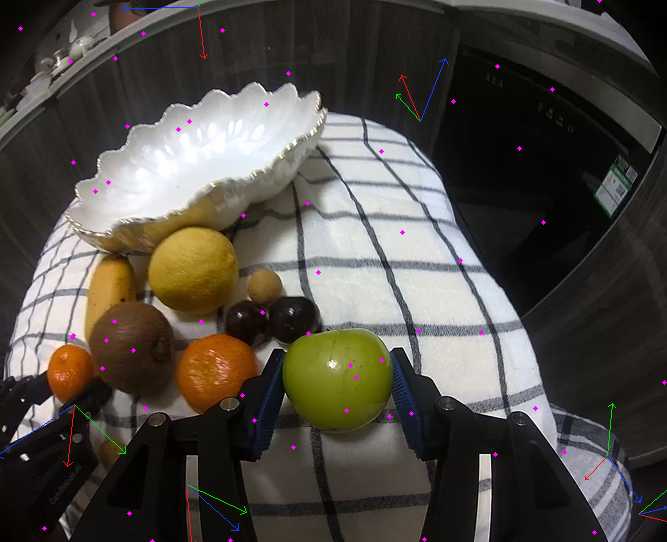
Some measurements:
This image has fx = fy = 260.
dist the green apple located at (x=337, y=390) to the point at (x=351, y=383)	5 mm.
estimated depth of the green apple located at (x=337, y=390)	90 mm.
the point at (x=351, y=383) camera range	90 mm.
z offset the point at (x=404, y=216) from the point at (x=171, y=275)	90 mm.
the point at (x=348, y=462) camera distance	113 mm.
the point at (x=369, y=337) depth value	104 mm.
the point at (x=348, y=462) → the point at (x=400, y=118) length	848 mm.
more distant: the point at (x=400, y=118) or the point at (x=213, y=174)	The point at (x=400, y=118).
